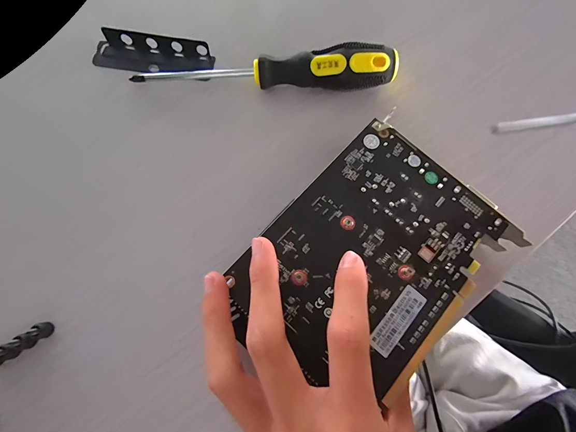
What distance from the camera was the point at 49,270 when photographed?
0.927 feet

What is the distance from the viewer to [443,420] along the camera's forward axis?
0.970 feet

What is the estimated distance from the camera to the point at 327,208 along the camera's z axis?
0.581ft

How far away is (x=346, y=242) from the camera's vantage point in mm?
172

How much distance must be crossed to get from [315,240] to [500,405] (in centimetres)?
31.4

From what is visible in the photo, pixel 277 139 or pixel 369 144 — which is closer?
pixel 369 144

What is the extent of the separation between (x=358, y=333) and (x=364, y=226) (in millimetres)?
64

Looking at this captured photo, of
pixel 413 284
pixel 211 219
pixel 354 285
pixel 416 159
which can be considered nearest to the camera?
pixel 354 285

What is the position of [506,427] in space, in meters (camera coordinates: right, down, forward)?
(0.217, 0.210, 0.293)

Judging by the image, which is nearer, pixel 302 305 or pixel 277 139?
pixel 302 305

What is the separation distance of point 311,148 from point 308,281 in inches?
4.39

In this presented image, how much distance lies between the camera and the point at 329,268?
0.551 feet

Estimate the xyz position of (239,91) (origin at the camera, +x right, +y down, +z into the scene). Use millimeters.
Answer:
(-39, -99, 236)

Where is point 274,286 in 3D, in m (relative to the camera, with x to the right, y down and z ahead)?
(-0.007, 0.035, 0.148)

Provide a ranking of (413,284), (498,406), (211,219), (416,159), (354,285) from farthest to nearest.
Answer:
(498,406)
(211,219)
(416,159)
(413,284)
(354,285)

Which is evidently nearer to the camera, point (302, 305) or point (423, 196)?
point (302, 305)

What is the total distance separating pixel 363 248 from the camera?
17.2cm

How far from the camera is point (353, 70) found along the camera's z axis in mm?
215

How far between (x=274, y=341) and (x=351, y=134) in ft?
0.55

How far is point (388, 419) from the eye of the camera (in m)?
0.15

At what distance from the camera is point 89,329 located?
194 mm

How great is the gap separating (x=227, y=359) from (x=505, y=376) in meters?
0.34

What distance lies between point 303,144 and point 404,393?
0.18m
